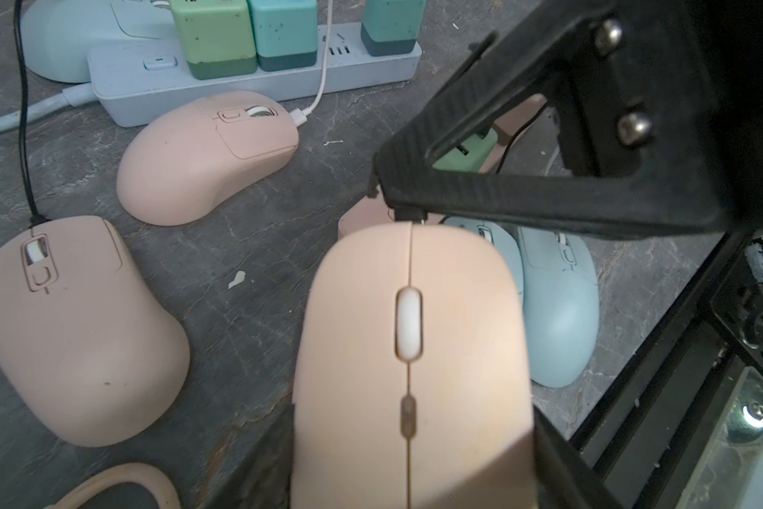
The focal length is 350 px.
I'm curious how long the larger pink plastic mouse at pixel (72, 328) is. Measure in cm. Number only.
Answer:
10.9
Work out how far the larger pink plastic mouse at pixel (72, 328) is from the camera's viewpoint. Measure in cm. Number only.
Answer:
14.8
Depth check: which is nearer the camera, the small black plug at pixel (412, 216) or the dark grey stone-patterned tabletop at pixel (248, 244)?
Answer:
small black plug
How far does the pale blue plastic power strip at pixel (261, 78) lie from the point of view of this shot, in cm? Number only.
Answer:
24.3
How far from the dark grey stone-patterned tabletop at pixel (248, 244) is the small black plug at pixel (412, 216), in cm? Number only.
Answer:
15.5
